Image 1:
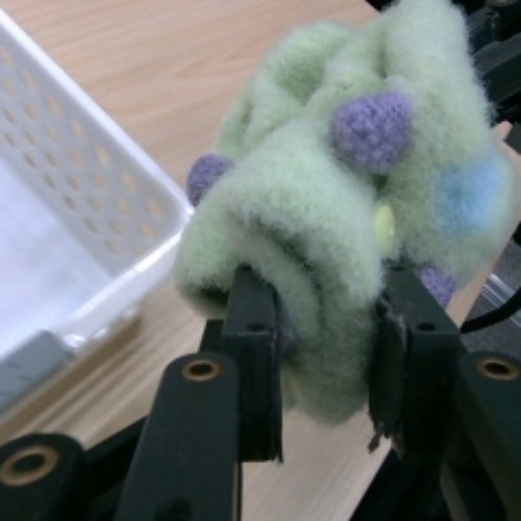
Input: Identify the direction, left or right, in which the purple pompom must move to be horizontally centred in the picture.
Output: Left.
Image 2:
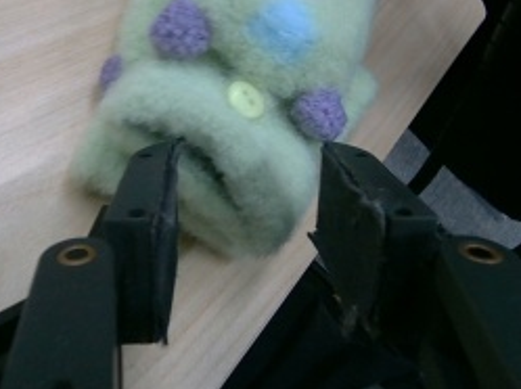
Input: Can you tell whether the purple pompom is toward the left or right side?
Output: Left.
